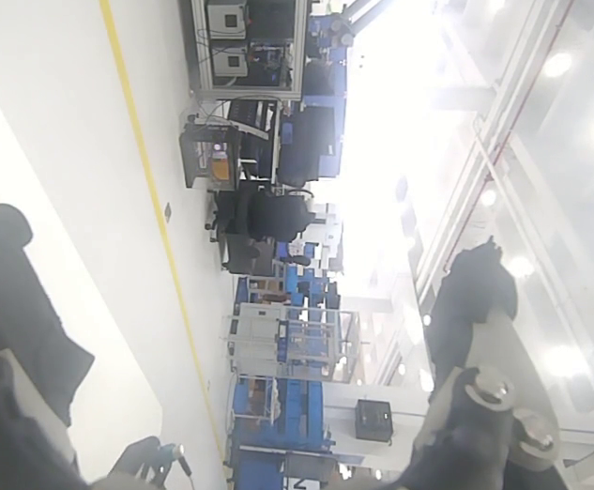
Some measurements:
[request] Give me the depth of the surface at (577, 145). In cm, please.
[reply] In camera coordinates, the surface at (577, 145) has a depth of 499.6 centimetres.
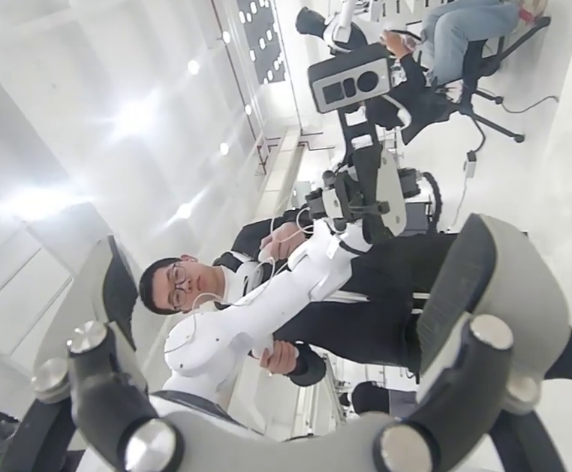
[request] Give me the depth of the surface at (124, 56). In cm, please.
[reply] In camera coordinates, the surface at (124, 56) has a depth of 405.1 centimetres.
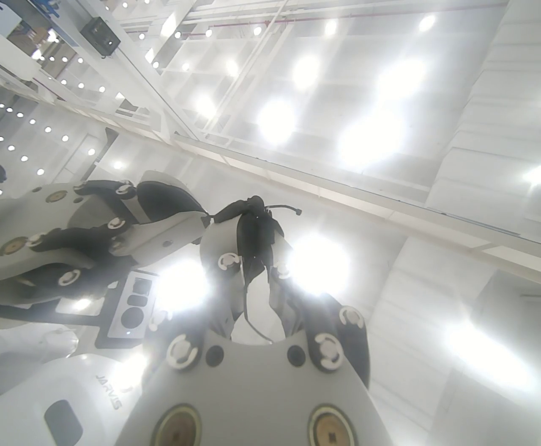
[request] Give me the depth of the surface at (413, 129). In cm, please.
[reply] In camera coordinates, the surface at (413, 129) has a depth of 274.4 centimetres.
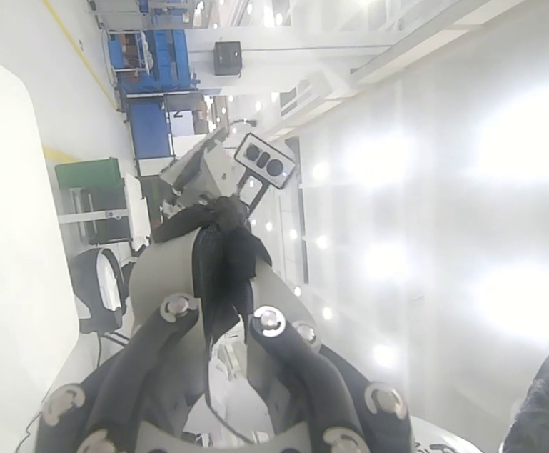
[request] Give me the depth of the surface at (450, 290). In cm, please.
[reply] In camera coordinates, the surface at (450, 290) has a depth of 360.5 centimetres.
